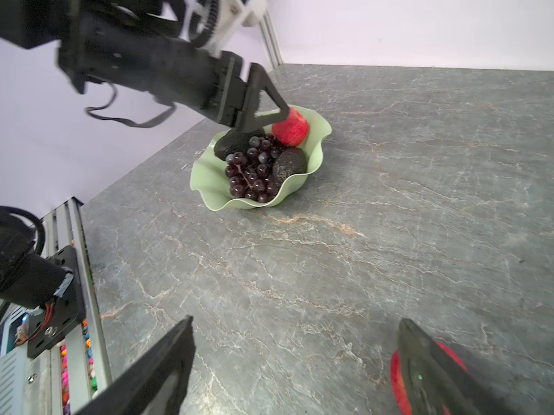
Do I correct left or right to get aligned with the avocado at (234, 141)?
Left
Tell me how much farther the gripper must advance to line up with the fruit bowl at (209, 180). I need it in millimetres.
290 mm
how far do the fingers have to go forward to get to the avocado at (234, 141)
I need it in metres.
0.320 m
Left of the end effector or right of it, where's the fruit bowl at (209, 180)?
Left
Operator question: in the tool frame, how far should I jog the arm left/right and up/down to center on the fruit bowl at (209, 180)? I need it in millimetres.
Left: 133 mm, down: 55 mm
